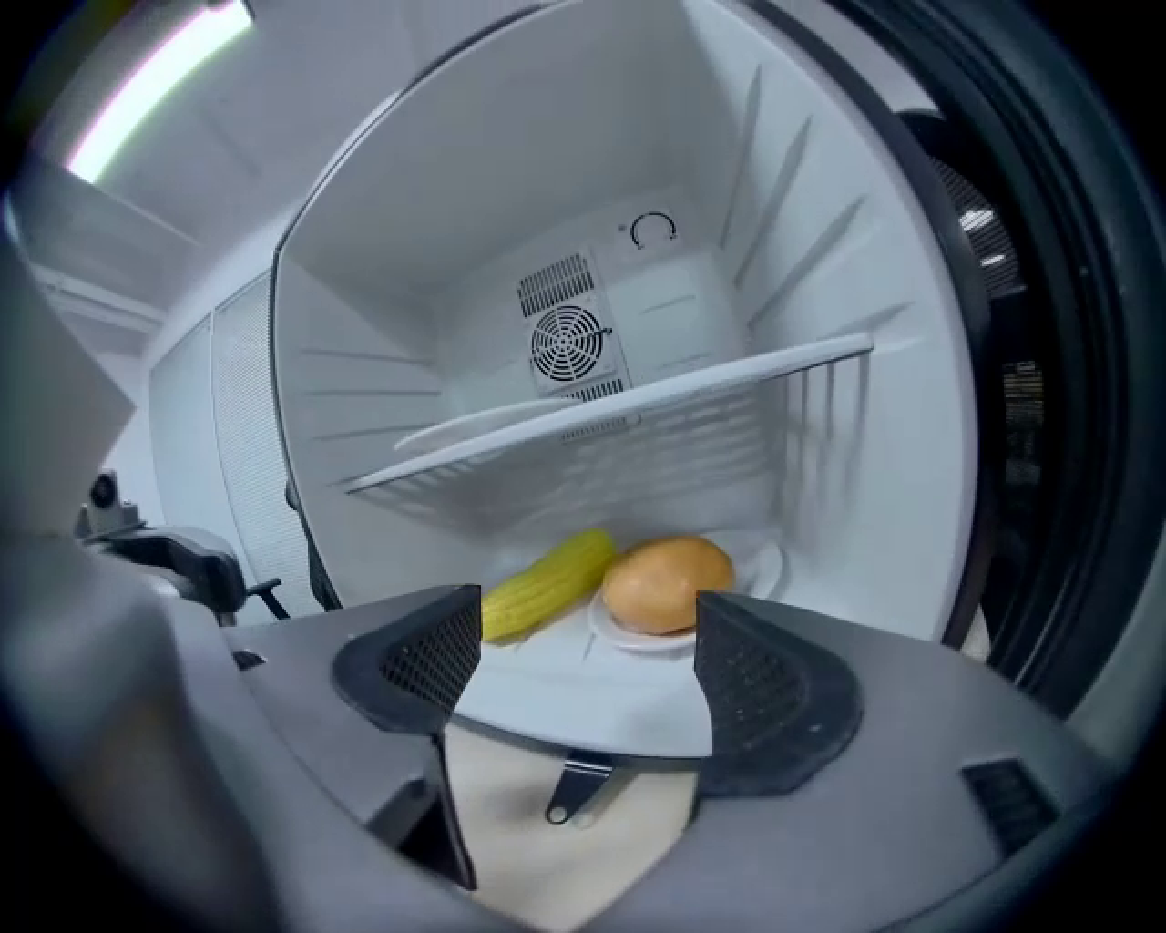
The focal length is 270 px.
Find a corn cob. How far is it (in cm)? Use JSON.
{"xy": [569, 571], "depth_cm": 24.4}
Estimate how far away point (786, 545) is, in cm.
20.5
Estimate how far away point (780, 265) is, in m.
0.119
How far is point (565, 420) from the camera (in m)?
0.125
